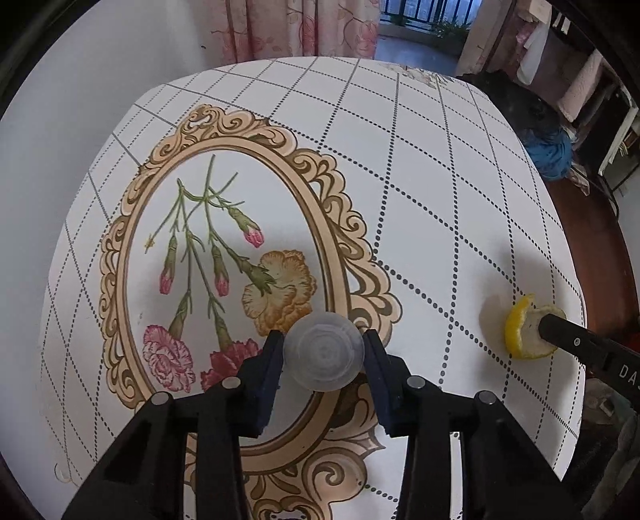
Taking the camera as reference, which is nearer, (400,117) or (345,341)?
(345,341)

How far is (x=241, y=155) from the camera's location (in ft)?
0.565

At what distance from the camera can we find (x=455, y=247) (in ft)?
0.488

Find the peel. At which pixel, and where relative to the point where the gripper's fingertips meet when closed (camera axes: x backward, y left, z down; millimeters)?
(520, 330), offset (17, -125, 2)

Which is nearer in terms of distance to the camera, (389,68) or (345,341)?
(345,341)

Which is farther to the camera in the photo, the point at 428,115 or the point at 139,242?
the point at 428,115

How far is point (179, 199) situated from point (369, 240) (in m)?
0.143

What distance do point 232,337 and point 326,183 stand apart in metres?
0.117

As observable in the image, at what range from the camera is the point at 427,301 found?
0.136m

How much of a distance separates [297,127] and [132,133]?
0.217 metres

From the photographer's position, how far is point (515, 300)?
13.6cm

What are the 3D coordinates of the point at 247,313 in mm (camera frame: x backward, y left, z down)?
(-133, 42, 23)

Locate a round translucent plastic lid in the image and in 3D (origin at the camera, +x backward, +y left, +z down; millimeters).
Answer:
(324, 352), at (-110, -1, 38)

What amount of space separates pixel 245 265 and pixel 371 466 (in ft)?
0.460

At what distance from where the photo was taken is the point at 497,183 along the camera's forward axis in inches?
6.77

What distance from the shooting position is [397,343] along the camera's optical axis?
0.128 m

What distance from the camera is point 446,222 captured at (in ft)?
0.507

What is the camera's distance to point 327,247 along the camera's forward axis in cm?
14.6

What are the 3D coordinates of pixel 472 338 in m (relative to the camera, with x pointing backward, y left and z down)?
(-0.128, -0.094, 0.042)
